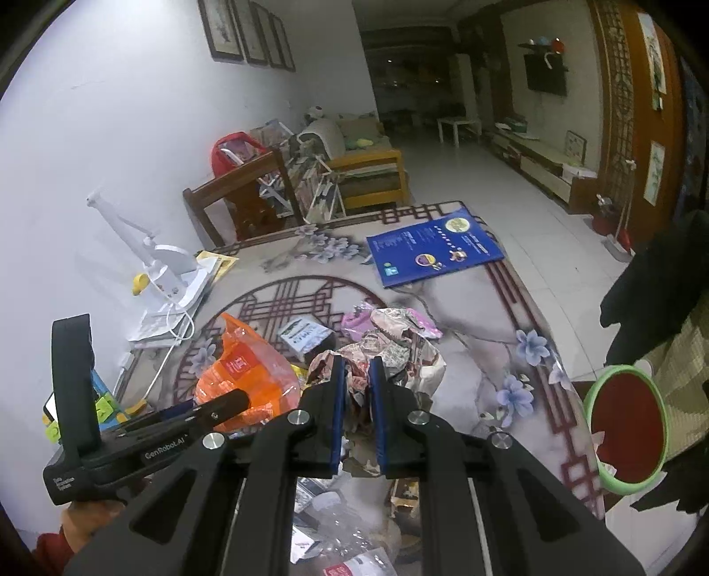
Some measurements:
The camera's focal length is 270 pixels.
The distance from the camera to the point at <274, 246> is 72.3 centimeters.
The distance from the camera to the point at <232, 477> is 6.2 centimeters.
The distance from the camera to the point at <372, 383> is 10.3 centimeters.
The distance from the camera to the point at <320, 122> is 246.4 centimeters.
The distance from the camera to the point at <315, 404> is 8.9 centimeters.
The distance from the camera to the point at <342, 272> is 56.6 centimeters.
